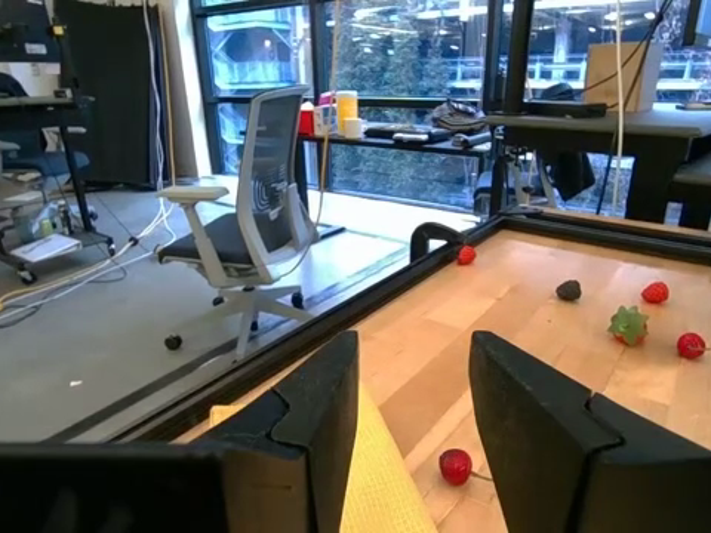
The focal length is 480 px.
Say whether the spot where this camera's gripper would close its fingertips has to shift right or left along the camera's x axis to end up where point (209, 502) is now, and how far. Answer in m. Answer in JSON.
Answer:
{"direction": "left", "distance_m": 0.025}

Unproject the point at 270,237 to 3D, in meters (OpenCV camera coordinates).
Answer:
(-0.332, -0.112, 1.889)

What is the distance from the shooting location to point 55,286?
274.5 cm

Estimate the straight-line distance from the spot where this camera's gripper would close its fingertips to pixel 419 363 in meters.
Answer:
0.346

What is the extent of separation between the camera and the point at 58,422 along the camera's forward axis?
5.466 ft

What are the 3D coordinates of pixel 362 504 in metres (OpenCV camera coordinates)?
(0.004, 0.140, 0.280)

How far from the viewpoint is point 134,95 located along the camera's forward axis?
153.72 inches

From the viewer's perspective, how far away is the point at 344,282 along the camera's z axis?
9.066 ft

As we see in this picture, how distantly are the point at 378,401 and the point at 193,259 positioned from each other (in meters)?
1.593

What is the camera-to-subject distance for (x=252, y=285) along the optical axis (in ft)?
5.960

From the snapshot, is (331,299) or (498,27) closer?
(331,299)

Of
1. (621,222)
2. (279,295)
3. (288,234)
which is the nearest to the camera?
(621,222)

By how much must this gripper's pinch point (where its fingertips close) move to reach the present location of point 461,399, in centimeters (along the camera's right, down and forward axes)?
(7.5, 9.1, 28.7)

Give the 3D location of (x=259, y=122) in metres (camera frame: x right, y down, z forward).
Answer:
(-0.323, -0.490, 1.638)

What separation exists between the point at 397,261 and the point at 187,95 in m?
2.636

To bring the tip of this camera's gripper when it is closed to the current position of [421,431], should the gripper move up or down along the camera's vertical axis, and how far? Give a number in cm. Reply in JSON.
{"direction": "down", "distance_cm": 10.5}

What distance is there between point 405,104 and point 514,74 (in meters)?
2.784

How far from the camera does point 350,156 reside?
4087 mm

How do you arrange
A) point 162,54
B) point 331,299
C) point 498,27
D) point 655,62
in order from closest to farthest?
1. point 655,62
2. point 331,299
3. point 498,27
4. point 162,54

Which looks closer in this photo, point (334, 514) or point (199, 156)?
point (334, 514)

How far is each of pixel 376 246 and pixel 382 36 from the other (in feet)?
5.658

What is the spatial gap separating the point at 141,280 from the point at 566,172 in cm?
265.7

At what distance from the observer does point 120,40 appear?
379.0 centimetres

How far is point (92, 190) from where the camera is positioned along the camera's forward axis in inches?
176.79

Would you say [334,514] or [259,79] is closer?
[334,514]

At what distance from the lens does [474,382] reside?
0.321ft

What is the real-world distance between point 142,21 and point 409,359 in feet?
13.896
